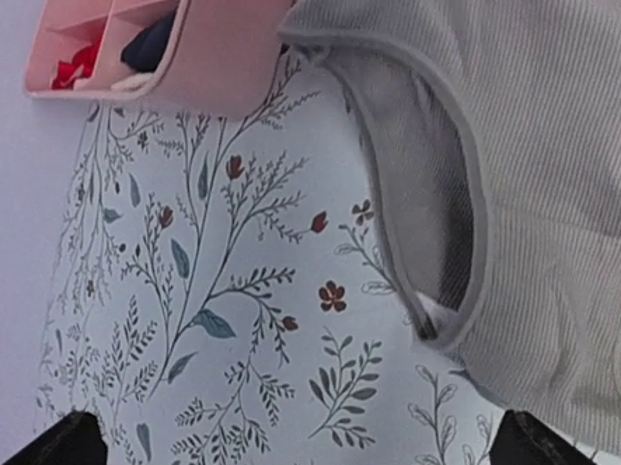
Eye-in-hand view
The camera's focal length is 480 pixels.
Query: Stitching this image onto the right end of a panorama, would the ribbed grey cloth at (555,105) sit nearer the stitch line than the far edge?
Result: no
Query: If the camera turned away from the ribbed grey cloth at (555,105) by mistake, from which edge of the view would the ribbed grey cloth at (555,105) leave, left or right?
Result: right
